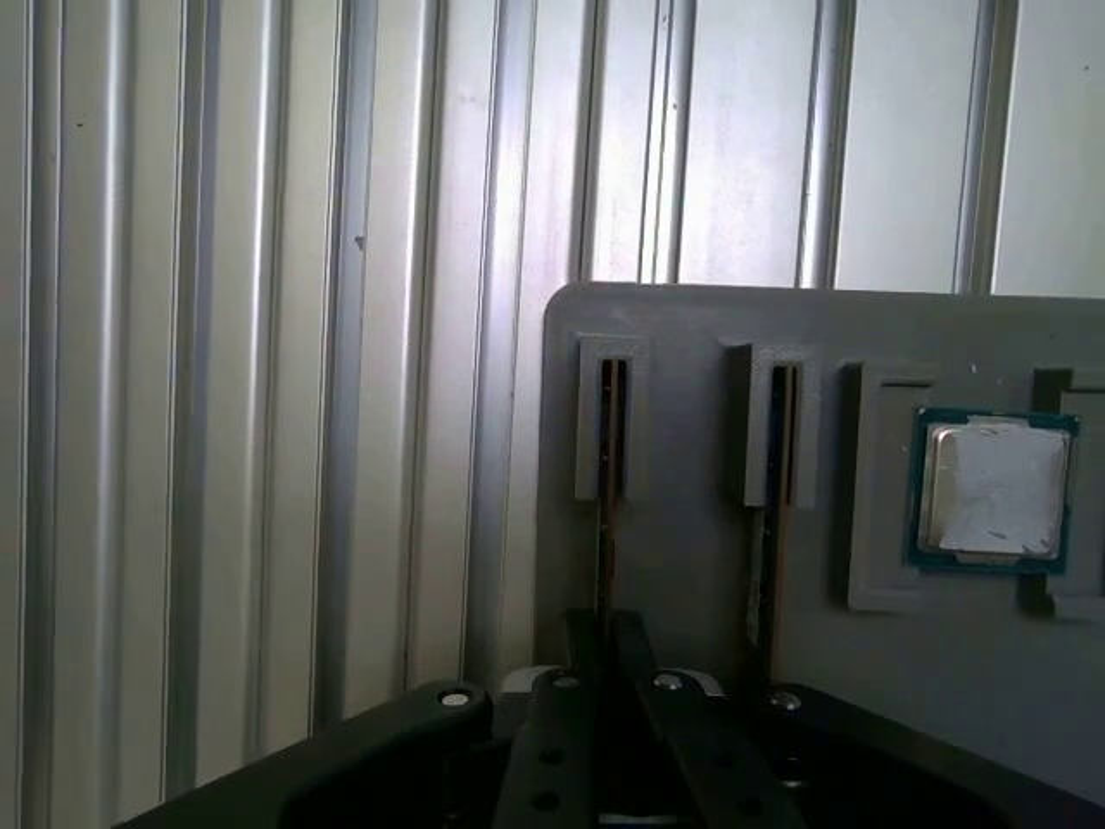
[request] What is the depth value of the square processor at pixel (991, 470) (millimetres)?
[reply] 153 millimetres
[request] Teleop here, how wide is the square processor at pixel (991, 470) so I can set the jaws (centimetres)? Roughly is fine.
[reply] 3 centimetres
